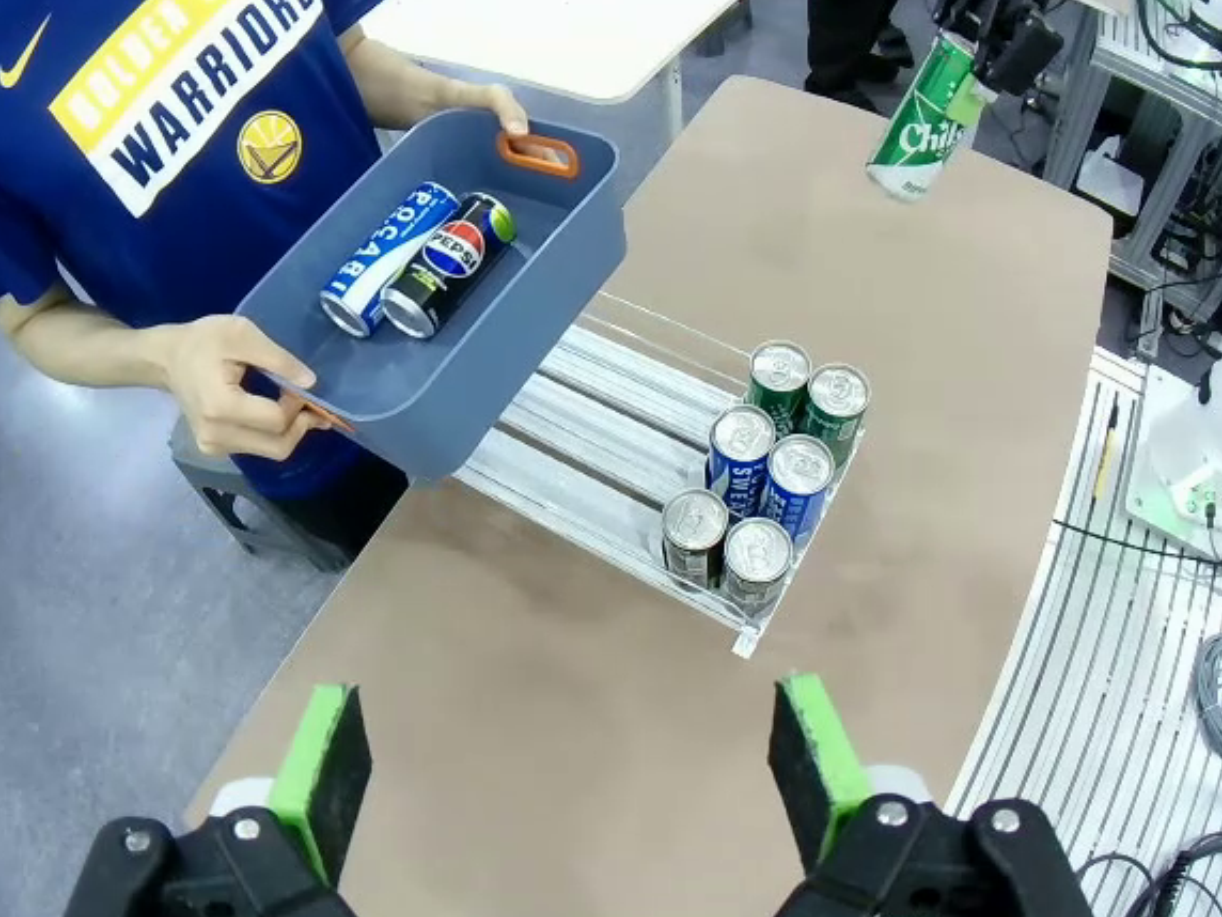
Operator: Where is the blue-and-white can @ (797, 464) relative to the blue can @ (351, 304) in the image, left or right?
Robot: right
Operator: To place the black can @ (462, 251) at the blue-and-white can @ (797, 464), which direction across the image would it travel, left or right?
Robot: right
Operator: Using the blue can @ (351, 304) as the origin, is the blue-and-white can @ (797, 464) up or down along the image's vertical axis?
Robot: down
Operator: Relative to where the black can @ (462, 251) is in the frame, is the blue-and-white can @ (797, 464) up or down?
Robot: down
Operator: With fingers that open to 60 mm, is the black can @ (462, 251) narrow enough for the gripper to close around it?
Robot: yep
